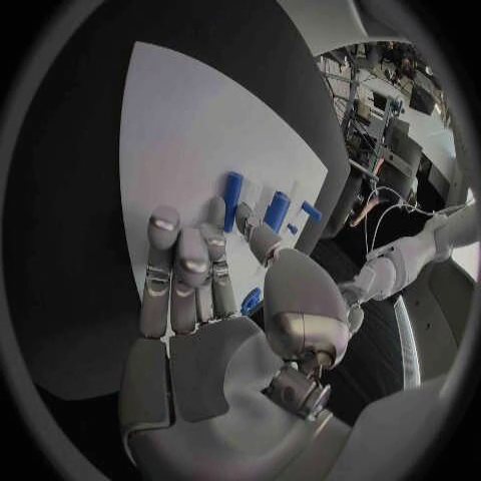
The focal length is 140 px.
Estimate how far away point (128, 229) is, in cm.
8.4
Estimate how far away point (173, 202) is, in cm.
10.0
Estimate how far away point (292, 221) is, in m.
0.253
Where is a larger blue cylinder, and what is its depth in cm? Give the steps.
Pixel: (276, 210)
Edge pixels: (268, 208), (285, 215)
Apparent span = sqrt((285 - 268)^2 + (215 - 208)^2) = 18 px
True span ≈ 2.1 cm
Depth = focal length * true span / apparent span = 140 * 2.1 / 18 = 16.3 cm
